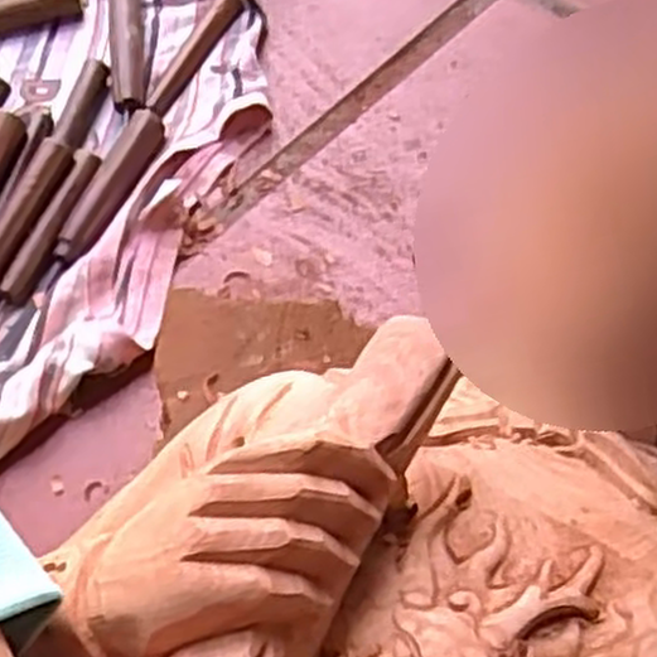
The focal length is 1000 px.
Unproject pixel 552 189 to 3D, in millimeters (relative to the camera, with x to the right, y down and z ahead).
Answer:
(131, -81, 587)

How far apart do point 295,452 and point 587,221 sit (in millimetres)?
405

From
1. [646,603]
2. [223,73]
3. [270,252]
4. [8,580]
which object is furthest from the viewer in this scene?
[223,73]

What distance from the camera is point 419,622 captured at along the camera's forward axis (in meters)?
0.218

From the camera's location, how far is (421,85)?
25.03 inches

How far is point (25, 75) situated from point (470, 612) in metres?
0.550

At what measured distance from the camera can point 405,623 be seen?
0.218 meters

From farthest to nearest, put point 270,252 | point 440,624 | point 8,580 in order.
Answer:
point 270,252
point 440,624
point 8,580

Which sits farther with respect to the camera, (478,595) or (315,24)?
(315,24)

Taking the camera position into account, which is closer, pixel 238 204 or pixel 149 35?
pixel 238 204

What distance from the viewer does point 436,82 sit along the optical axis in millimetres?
631

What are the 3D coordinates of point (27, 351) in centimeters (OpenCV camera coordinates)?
(-16.3, 1.2, 54.0)

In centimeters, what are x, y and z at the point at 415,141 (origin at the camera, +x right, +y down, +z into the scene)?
(5.3, -11.4, 60.8)

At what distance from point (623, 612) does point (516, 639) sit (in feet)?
0.110

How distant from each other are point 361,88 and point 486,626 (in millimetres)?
480

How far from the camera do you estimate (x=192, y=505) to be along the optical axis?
0.206 m

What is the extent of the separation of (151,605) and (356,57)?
51.7 cm

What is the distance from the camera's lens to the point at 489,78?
2.028ft

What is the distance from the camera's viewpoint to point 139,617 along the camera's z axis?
0.204m

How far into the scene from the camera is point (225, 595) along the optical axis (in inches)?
7.83

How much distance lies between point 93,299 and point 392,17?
0.943 ft

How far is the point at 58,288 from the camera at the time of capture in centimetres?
56.0
